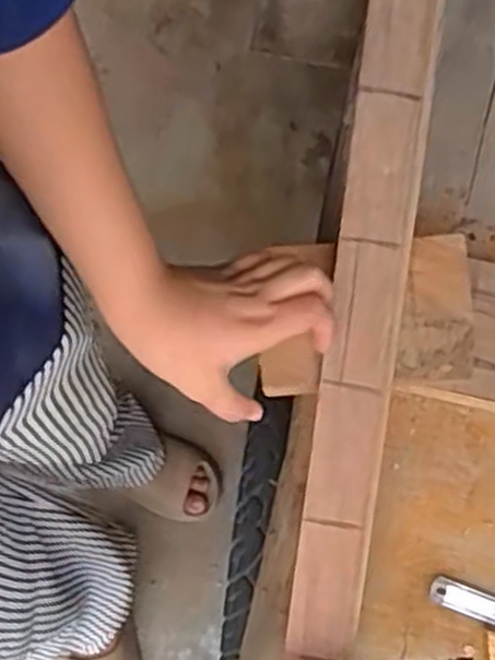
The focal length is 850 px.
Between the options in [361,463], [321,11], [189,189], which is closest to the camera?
[361,463]

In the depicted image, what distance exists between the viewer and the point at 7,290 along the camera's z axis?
484 mm

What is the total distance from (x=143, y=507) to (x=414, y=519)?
751 millimetres

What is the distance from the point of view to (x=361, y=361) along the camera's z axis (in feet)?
1.92

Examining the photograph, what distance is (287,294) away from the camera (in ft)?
1.73

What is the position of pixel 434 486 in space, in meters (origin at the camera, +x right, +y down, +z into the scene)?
(0.147, 0.123, 0.652)

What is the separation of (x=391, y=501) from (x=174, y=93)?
1.17m

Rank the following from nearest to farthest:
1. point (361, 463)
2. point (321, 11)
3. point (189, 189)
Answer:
point (361, 463), point (321, 11), point (189, 189)

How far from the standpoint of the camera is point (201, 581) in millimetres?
1310

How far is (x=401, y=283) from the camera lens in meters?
0.58

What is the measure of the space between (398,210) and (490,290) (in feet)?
0.39

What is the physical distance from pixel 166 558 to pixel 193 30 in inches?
37.21

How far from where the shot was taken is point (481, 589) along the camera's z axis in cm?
62.8

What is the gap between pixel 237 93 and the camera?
1562 millimetres

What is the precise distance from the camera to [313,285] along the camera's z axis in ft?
1.74

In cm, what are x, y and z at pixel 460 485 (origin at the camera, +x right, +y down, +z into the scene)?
(16.7, 12.2, 65.0)

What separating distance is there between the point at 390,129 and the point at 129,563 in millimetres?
827

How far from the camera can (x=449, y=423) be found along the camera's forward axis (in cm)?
66.3

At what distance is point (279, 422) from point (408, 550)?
19.6 centimetres

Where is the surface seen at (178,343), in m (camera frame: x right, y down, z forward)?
(-0.041, 0.009, 0.518)

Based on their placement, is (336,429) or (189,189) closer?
(336,429)
